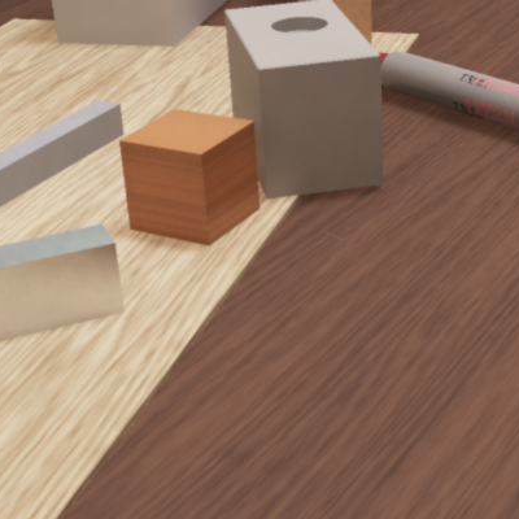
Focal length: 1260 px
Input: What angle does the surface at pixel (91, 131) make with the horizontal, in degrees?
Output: ~90 degrees
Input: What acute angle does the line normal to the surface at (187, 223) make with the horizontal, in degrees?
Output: ~0 degrees
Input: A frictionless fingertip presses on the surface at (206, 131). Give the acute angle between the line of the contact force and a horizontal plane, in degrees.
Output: ~90 degrees
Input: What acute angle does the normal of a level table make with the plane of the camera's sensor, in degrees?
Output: ~26 degrees
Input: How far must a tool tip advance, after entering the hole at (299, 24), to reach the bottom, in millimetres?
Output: ~5 millimeters
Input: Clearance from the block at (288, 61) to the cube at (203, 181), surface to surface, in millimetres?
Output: ~8 millimeters
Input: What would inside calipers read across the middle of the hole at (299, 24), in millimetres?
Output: ~21 millimeters
